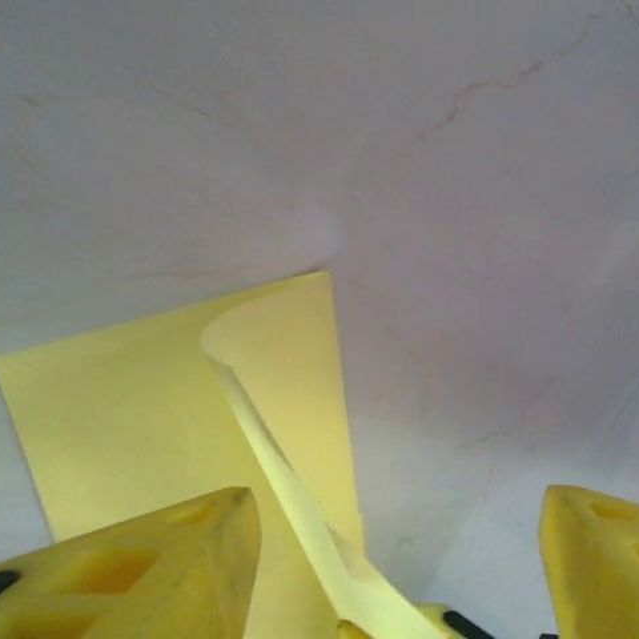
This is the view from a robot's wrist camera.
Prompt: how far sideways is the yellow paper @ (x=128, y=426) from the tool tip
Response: 7.5cm left

